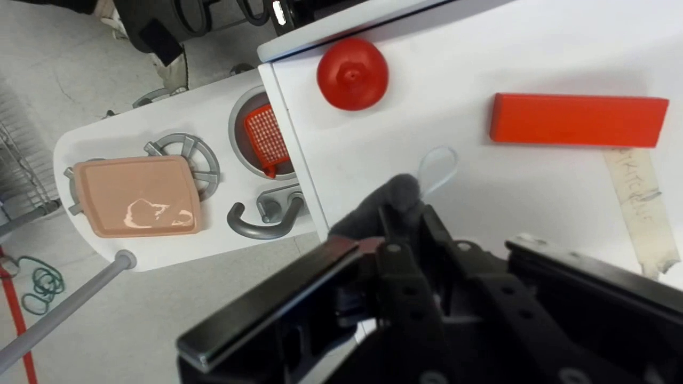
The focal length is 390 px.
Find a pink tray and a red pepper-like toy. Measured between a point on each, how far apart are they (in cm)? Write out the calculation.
Pink tray: pixel (136, 198), depth ~ 69.7 cm
Red pepper-like toy: pixel (352, 75), depth ~ 20.8 cm
Difference in the image plane ~ 37.7 cm
Depth difference = 69.7 - 20.8 = 48.9 cm
Straight-line distance = sqrt(difference in the image plane**2 + depth difference**2) = sqrt(37.7**2 + 48.9**2) = 61.7 cm
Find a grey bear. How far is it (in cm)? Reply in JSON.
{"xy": [368, 216], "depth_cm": 16.8}
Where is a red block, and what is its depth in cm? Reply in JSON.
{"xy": [579, 120], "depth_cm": 23.0}
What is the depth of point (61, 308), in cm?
61.5
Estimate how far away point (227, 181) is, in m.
0.692
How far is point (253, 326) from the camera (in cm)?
9.1
